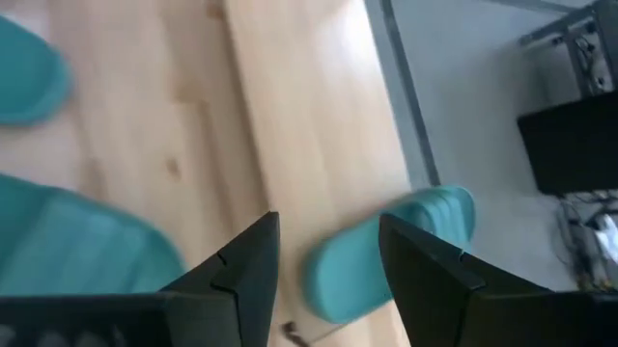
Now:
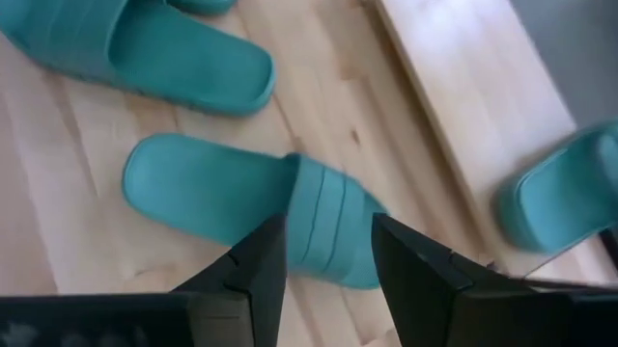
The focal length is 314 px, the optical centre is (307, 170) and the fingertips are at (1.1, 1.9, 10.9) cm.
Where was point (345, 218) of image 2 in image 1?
[107, 265]
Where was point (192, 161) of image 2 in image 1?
out of view
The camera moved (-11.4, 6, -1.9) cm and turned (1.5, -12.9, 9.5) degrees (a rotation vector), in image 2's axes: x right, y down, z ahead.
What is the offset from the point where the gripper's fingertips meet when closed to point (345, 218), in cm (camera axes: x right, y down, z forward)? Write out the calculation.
In image 1: (107, 265)
Lens distortion: small
With the camera's turn undone = (107, 265) rotated by (-1.5, 12.9, -9.5) degrees = (210, 287)
Parallax in x = 210 − 345 = -135 px
Pixels from centre = 210 − 307 = -97 px
Depth = (focal length × move right − pixels from centre × move ahead) / parallax = (314 × (-11.4) − (-97) × (-1.9)) / (-135) = (-3579.6 − 184.3) / (-135) = -3763.9 / (-135) = 27.9 cm
Right of the camera = (x − centre x) × depth / focal length = (345 − 307) × 27.9 / 314 = 3.4 cm
Down from the camera = (y − centre y) × depth / focal length = (218 − 170) × 27.9 / 314 = 4.3 cm
From the fingertips = (right, down, depth) − fingertips = (3.4, 4.3, 27.9) − (1.1, 1.9, 10.9) = (2.3, 2.4, 17.0) cm
If I closed now, would that point be between the fingertips? no
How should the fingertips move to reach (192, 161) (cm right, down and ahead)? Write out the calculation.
In image 1: out of view, so can't triangulate
Depth ≈ 27.2 cm
Right of the camera = (x − centre x) × depth / focal length = (192 − 307) × 27.2 / 314 = -10.0 cm
Down from the camera = (y − centre y) × depth / focal length = (161 − 170) × 27.2 / 314 = -0.8 cm
From the fingertips = (right, down, depth) − fingertips = (-10.0, -0.8, 27.2) − (1.1, 1.9, 10.9) = (-11.1, -2.7, 16.3) cm
If I closed now, would that point be between the fingertips? no
